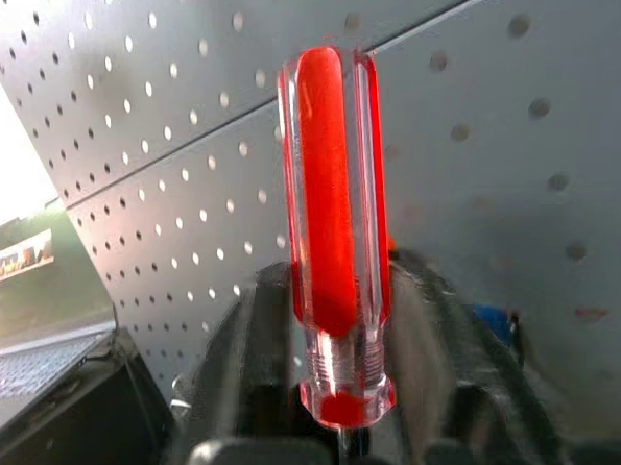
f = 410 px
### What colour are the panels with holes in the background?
The panels are gray.

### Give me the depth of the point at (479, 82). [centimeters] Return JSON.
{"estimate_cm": 13.5}

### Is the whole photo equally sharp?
No, the gripper parts in the lower part of the photo are blurry, while the handle in the middle is clearer.

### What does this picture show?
A screwdriver with a clear and red handle is held upright by a dark gripper in front of gray perforated panels, with what looks like an open laptop off to the left.

